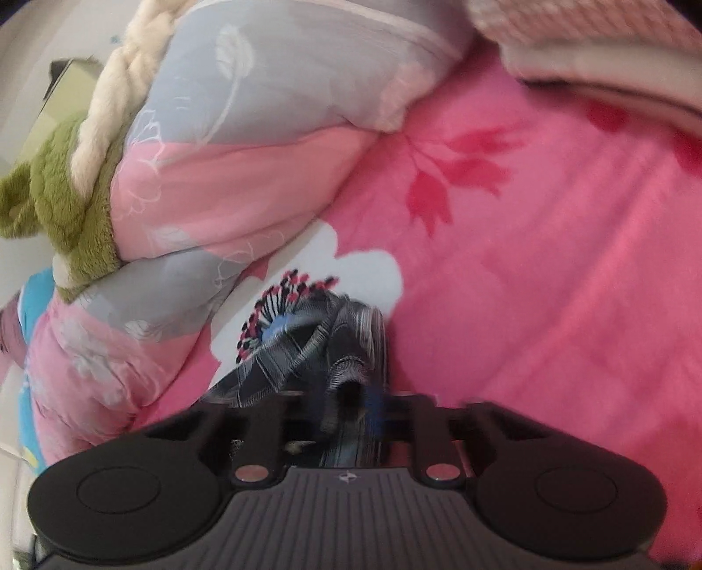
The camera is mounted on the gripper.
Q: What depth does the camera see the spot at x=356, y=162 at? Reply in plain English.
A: In camera coordinates, the spot at x=356, y=162 has a depth of 0.319m.
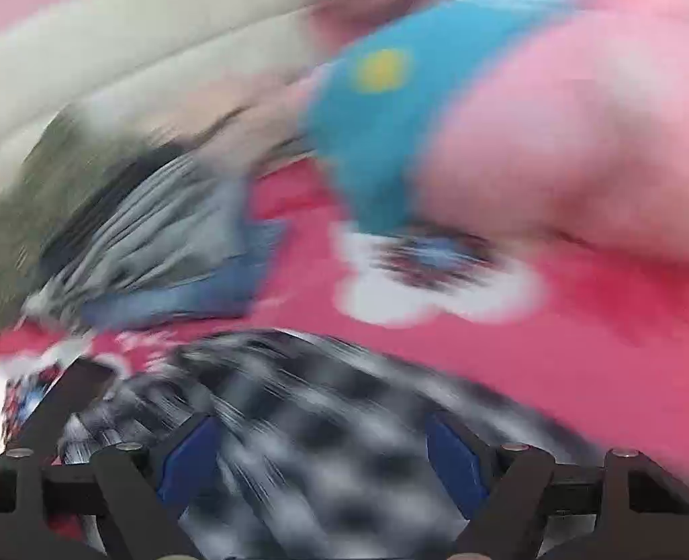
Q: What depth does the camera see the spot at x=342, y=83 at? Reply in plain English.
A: In camera coordinates, the spot at x=342, y=83 has a depth of 0.587m.
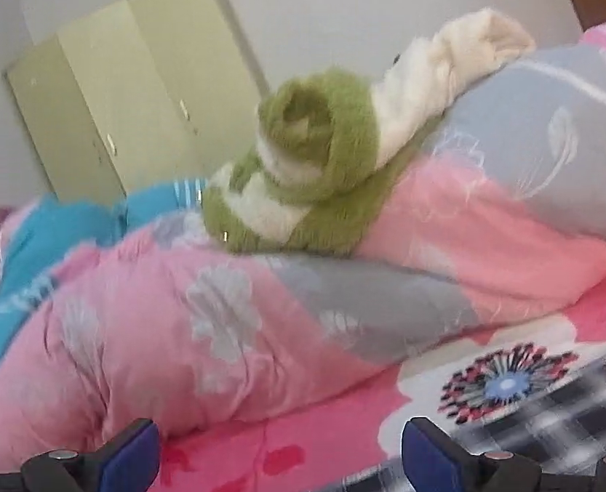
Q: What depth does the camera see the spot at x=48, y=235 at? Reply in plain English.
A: In camera coordinates, the spot at x=48, y=235 has a depth of 0.981m.
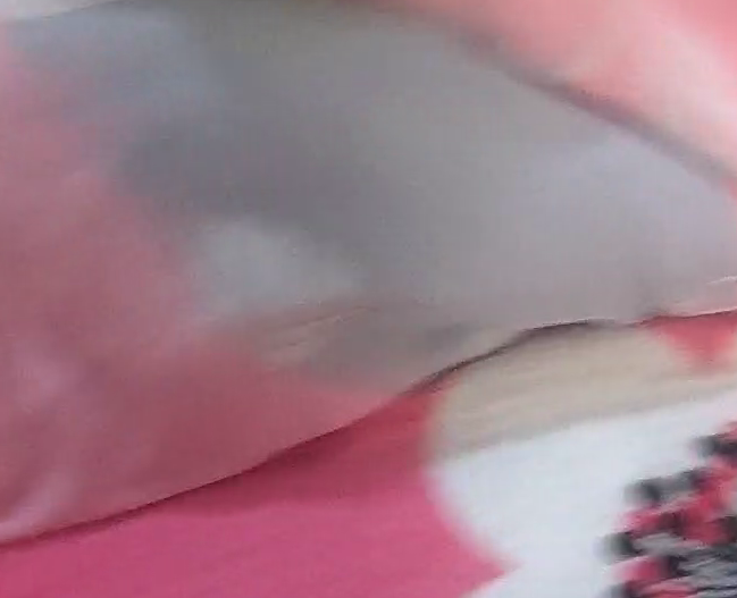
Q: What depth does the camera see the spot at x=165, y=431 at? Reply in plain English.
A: In camera coordinates, the spot at x=165, y=431 has a depth of 0.213m.
